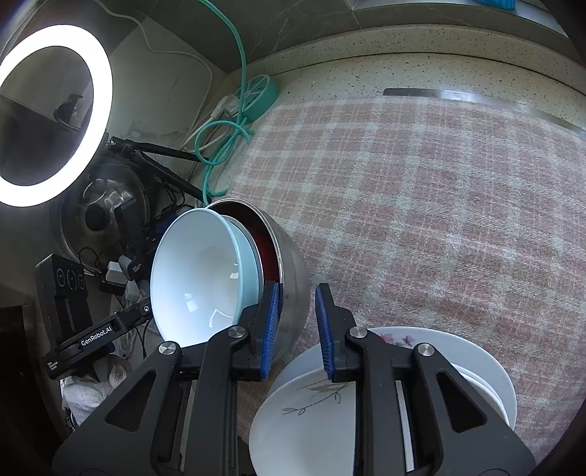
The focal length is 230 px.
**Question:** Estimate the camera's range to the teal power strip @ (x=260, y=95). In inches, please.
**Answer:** 13.5 inches

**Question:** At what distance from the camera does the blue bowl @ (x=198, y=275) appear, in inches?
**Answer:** 6.9 inches

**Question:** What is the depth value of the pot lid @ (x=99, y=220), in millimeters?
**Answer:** 395 millimeters

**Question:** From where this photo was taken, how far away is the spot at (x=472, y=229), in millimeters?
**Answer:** 126 millimeters

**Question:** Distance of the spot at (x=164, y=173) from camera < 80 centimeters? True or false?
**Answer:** true

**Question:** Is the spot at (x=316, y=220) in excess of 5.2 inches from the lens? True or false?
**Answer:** true

